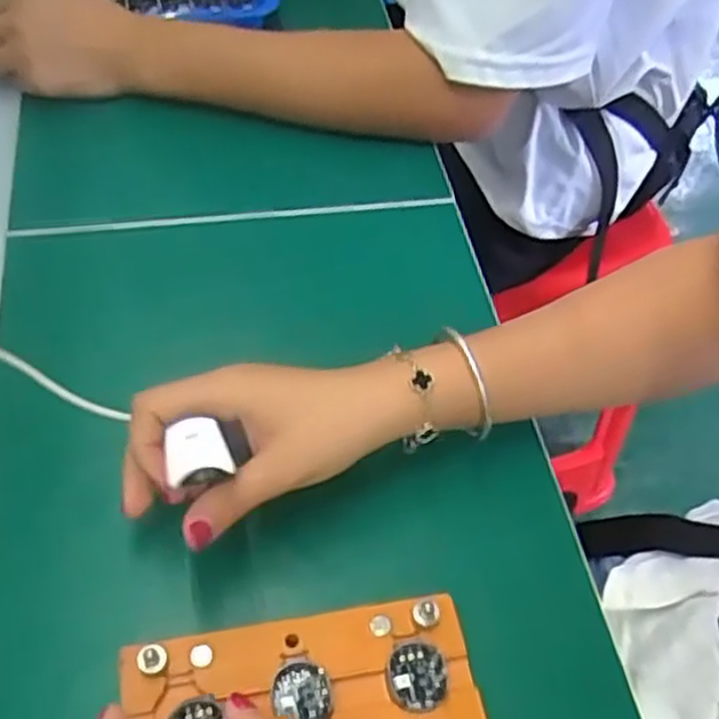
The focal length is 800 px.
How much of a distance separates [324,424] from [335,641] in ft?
0.316

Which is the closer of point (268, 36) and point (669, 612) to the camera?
point (669, 612)

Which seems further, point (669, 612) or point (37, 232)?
point (37, 232)

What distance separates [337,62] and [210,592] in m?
0.363

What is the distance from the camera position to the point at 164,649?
335 millimetres

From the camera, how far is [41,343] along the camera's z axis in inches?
19.26

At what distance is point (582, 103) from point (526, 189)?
0.261 feet

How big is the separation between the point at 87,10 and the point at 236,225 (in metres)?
0.194

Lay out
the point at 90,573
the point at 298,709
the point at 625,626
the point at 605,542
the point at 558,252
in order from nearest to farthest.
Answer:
the point at 298,709
the point at 90,573
the point at 625,626
the point at 605,542
the point at 558,252

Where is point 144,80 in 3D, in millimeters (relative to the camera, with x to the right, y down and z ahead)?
(-151, -196, 565)

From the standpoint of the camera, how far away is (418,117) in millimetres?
571

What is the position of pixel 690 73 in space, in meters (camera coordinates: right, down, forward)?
(0.282, -0.243, 0.709)

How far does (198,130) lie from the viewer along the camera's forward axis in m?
0.571

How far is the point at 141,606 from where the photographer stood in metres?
0.376

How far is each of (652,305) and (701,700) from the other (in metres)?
0.181

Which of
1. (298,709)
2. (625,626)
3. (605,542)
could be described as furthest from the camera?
(605,542)

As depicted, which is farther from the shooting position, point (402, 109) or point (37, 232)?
point (402, 109)

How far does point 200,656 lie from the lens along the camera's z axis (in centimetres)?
34.1

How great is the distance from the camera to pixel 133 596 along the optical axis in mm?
377

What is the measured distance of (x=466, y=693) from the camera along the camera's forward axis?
13.45 inches

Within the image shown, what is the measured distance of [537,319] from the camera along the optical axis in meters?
0.404

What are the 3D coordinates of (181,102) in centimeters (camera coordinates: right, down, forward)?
(-12.8, -18.4, 57.5)

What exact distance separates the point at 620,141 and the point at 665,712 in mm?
507
